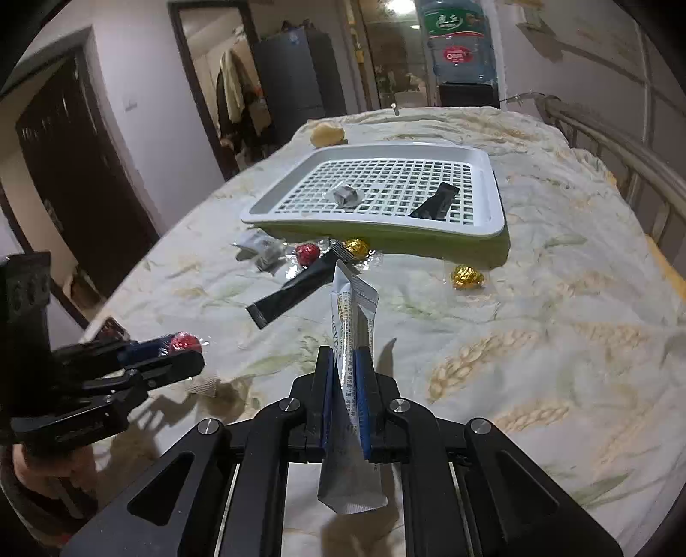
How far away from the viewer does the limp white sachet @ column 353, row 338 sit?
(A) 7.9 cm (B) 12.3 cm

B

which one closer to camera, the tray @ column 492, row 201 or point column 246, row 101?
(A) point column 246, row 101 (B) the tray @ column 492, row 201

B

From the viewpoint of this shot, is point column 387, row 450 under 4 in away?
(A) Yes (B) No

A

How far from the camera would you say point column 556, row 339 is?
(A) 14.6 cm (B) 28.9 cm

A

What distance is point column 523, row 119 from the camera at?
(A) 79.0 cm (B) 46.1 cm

B

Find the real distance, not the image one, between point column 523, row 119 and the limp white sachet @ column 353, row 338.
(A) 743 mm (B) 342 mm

A

